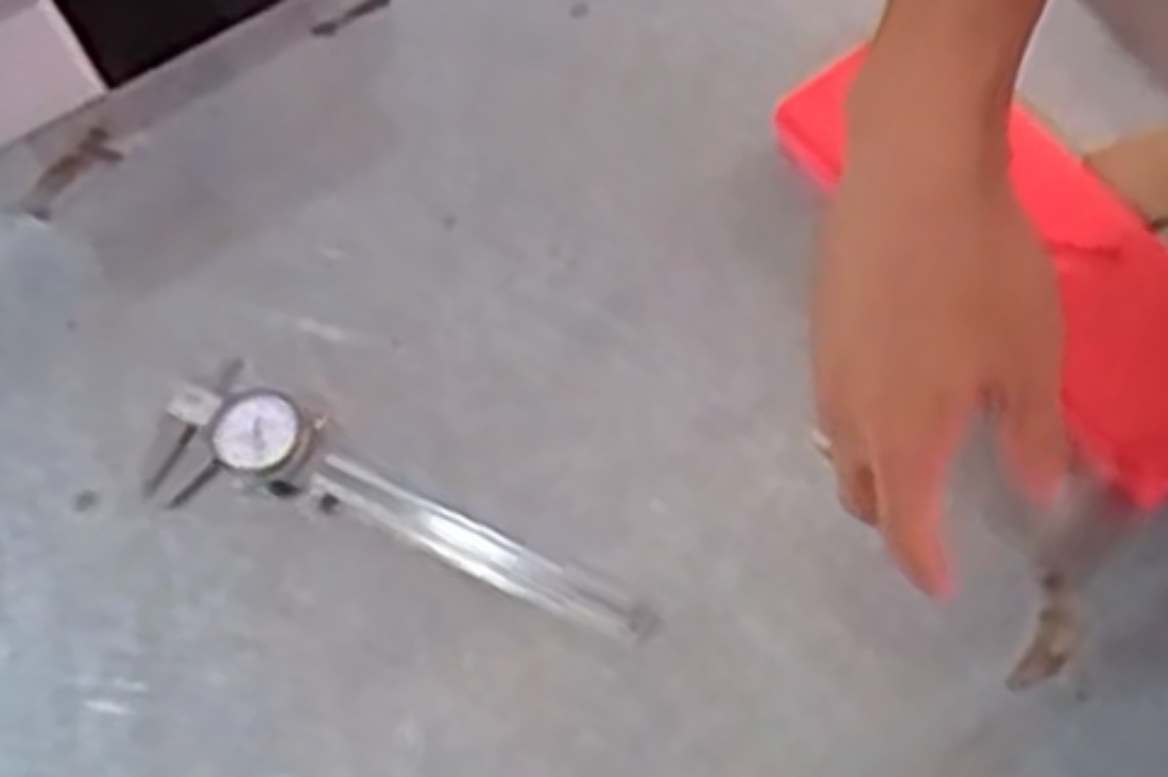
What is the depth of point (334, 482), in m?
0.726
